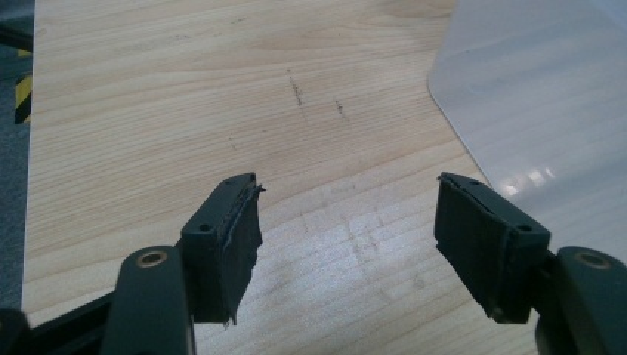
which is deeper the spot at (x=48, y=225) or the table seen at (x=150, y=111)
the table seen at (x=150, y=111)
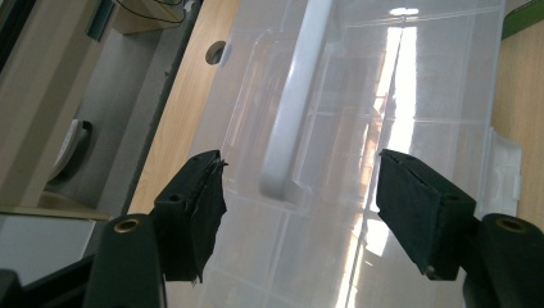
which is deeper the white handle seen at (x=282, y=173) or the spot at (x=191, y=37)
the spot at (x=191, y=37)
